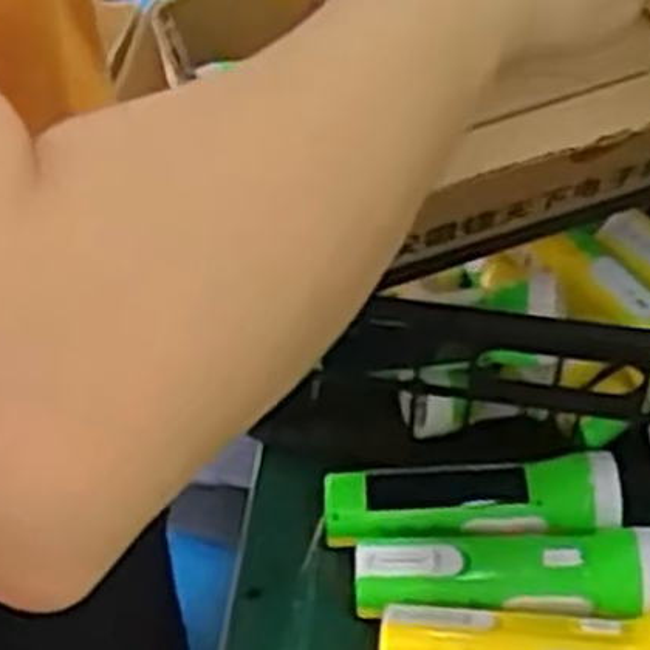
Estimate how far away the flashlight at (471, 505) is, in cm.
71.5
